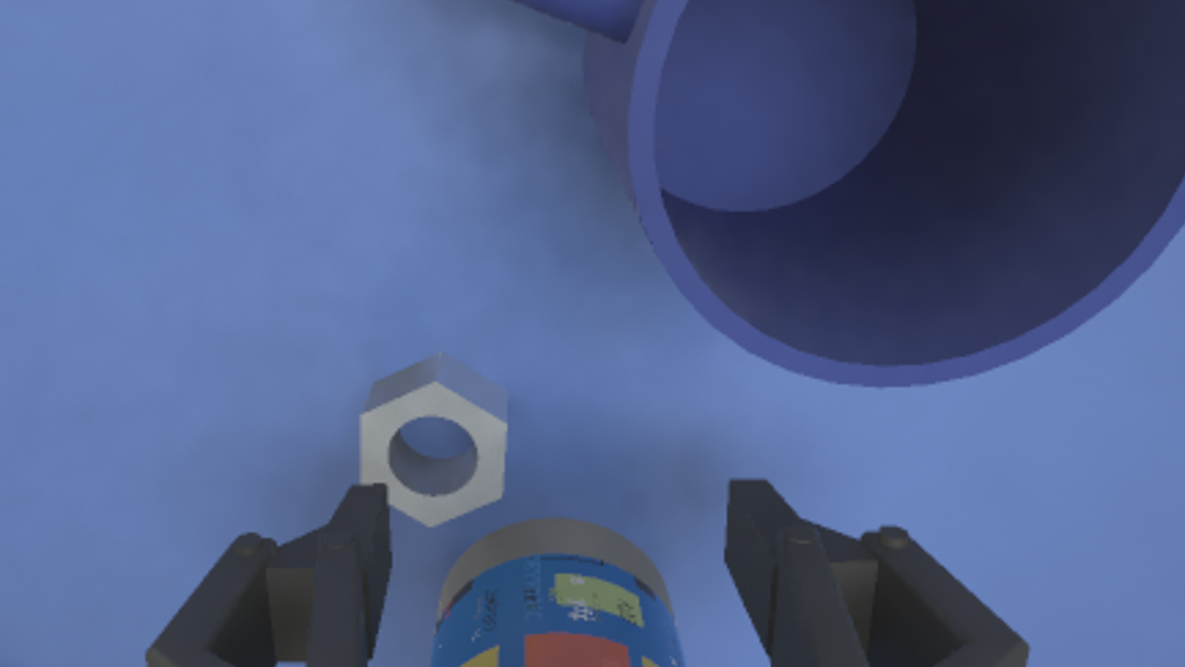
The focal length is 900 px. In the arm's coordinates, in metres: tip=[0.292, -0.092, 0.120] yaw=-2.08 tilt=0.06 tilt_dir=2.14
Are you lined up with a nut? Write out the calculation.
Nut: pixel (421, 473)
Going straight down, the gripper lands at: (551, 424)
Gap right in the picture ≈ -0.031 m
Gap up in the picture ≈ -0.008 m
Picture right, in the arm's axes = (cos(yaw), sin(yaw)) = (cos(-2.08), sin(-2.08)) = (-0.487, -0.873)
Picture up, in the arm's axes = (-sin(yaw), cos(yaw)) = (0.873, -0.487)
Move = gap right × picture right + gap up × picture up = -0.031 × (-0.487, -0.873) + (-0.008) × (0.873, -0.487) = (0.008, 0.031) m
Goal = tip + move = (0.292, -0.092) + (0.008, 0.031) = (0.300, -0.061) m
Distance to move = √(0.008² + 0.031²) = 0.032 m
Lined up (within 0.02 m)? 0.032 ≥ 0.02, so no
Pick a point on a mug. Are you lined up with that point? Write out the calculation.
Mug: pixel (895, 80)
Going straight down, the gripper lands at: (551, 424)
Gap right in the picture ≈ 0.068 m
Gap up in the picture ≈ 0.079 m
Picture right, in the arm's axes = (cos(yaw), sin(yaw)) = (cos(-2.08), sin(-2.08)) = (-0.487, -0.873)
Picture up, in the arm's axes = (-sin(yaw), cos(yaw)) = (0.873, -0.487)
Move = gap right × picture right + gap up × picture up = 0.068 × (-0.487, -0.873) + 0.079 × (0.873, -0.487) = (0.036, -0.098) m
Goal = tip + move = (0.292, -0.092) + (0.036, -0.098) = (0.328, -0.190) m
Distance to move = √(0.036² + (-0.098)²) = 0.104 m
Lined up (within 0.02 m)? 0.104 ≥ 0.02, so no
